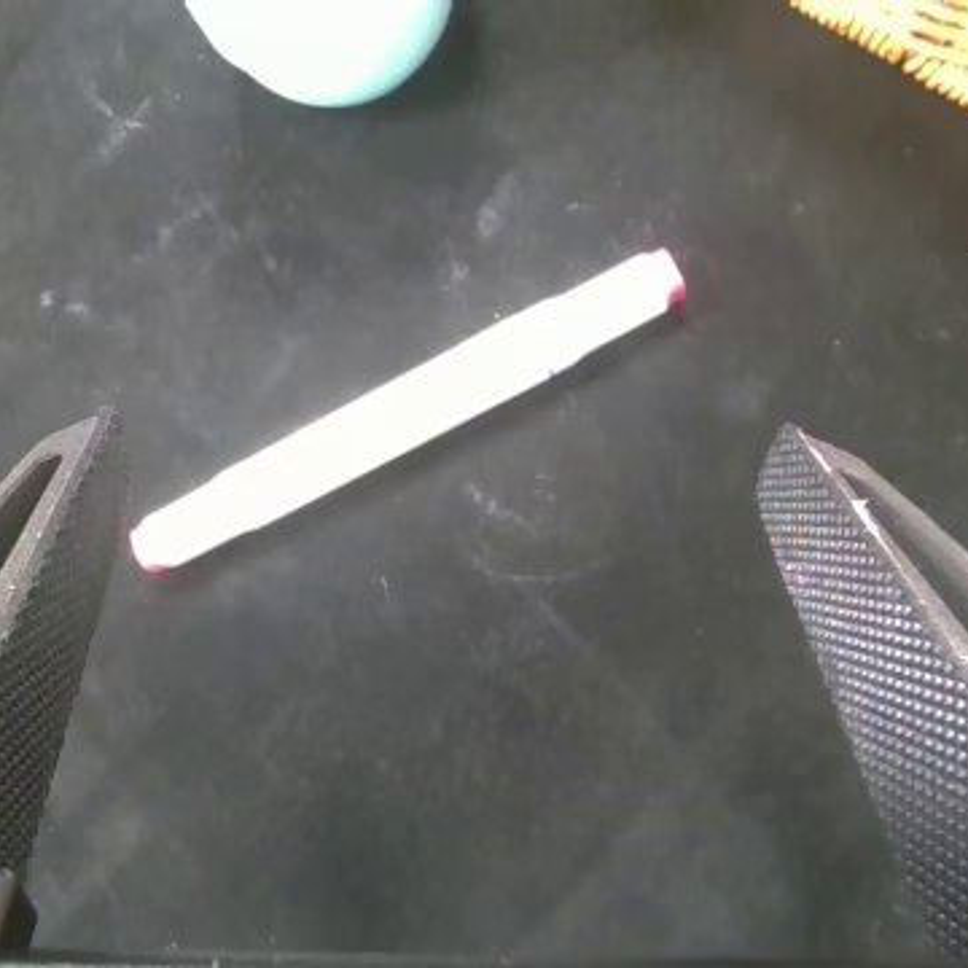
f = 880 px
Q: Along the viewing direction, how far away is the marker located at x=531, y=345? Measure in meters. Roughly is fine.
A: 0.21 m
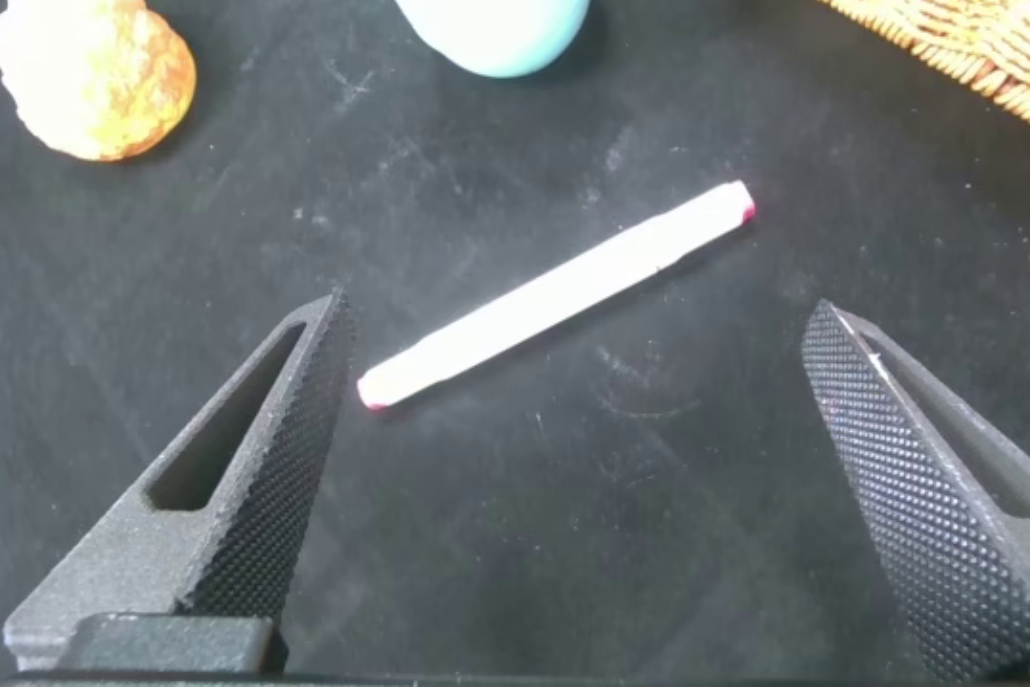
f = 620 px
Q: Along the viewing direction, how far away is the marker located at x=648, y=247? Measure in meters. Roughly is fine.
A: 0.21 m
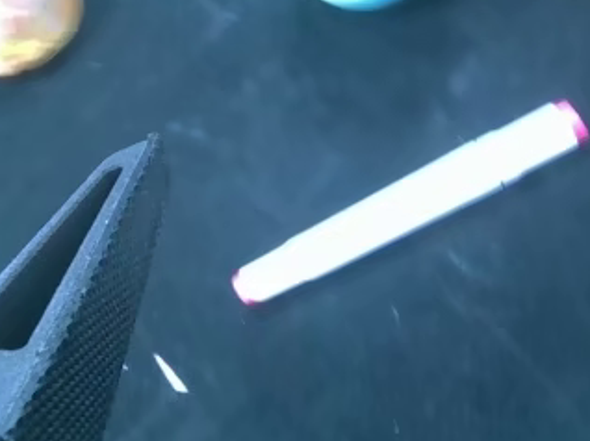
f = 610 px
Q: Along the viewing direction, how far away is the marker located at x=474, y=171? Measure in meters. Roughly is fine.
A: 0.24 m
